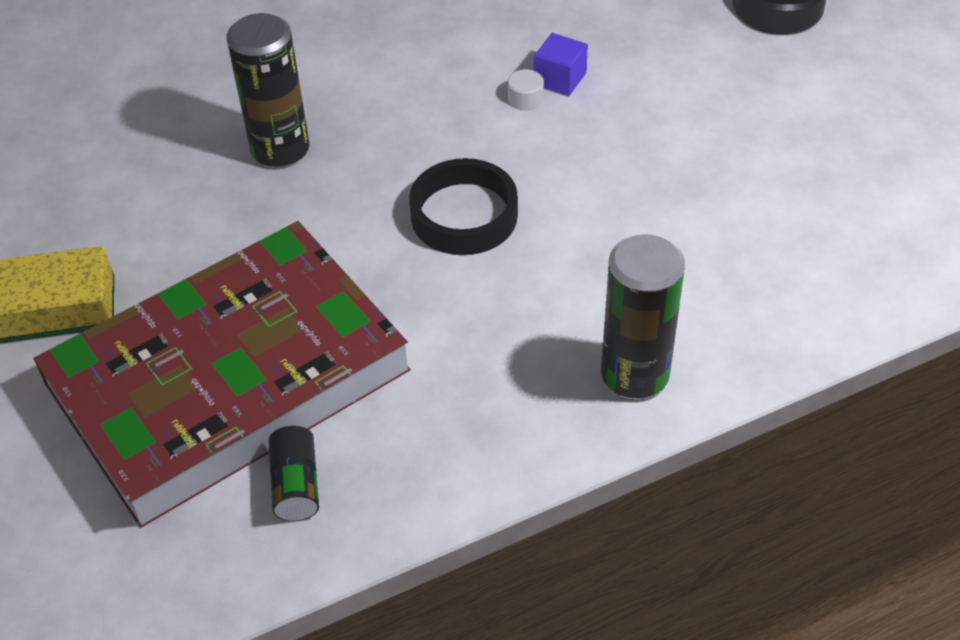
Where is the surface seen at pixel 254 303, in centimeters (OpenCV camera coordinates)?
(-17.5, -1.3, 105.4)

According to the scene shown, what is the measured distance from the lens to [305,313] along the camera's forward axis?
3.433 feet

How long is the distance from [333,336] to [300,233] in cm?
11.3

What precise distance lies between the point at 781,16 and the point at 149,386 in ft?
2.25

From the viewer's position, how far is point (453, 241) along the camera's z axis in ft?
3.66

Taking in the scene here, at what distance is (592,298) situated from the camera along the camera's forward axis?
1095mm

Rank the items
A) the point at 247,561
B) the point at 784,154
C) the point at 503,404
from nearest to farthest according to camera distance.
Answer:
the point at 247,561
the point at 503,404
the point at 784,154

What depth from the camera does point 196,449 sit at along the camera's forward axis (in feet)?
3.18

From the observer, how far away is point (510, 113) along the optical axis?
1238 millimetres

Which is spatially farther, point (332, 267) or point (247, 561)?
point (332, 267)

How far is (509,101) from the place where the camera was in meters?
1.25

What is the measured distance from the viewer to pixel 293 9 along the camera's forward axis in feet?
4.41

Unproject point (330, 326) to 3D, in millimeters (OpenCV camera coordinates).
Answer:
(-114, 5, 1037)

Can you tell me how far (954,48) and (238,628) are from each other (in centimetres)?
85.0

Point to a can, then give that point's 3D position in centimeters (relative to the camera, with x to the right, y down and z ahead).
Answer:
[269,89], at (-17.5, -19.1, 112.7)

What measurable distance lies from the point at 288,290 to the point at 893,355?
0.47 metres

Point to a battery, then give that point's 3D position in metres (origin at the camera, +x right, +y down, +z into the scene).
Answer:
(293, 473), at (-0.131, 0.108, 0.956)

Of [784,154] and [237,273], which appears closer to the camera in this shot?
[237,273]

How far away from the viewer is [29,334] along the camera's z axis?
42.44 inches
